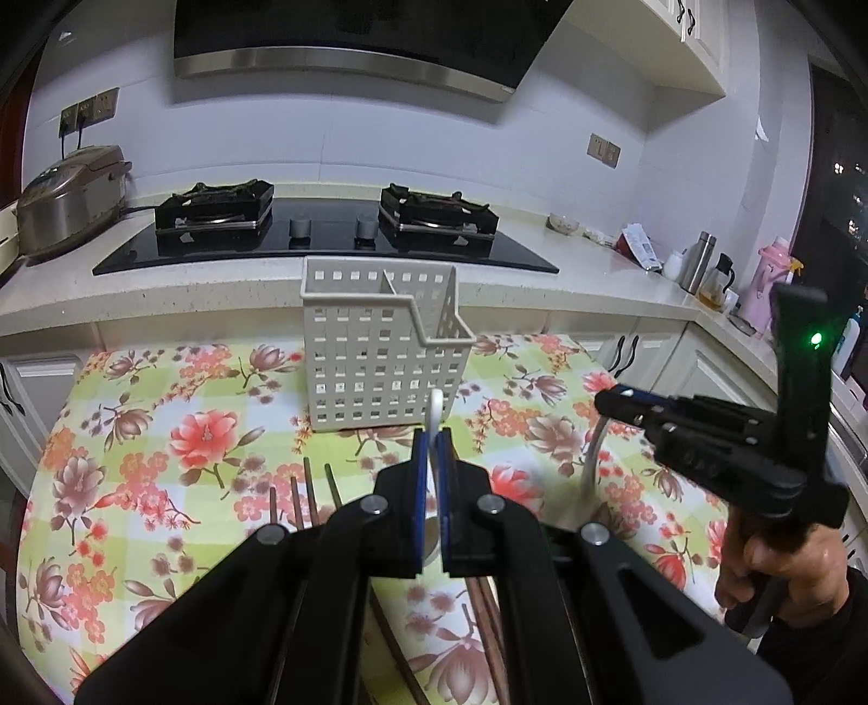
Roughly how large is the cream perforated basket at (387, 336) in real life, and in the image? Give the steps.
Physical size ~ 16.3 cm
Edge pixels: (384, 258), (394, 425)
Size in the image = sqrt((394 - 384)**2 + (425 - 258)**2) = 167 px
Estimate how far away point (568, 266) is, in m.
0.65
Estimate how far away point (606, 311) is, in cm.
57.7
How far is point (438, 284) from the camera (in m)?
0.34
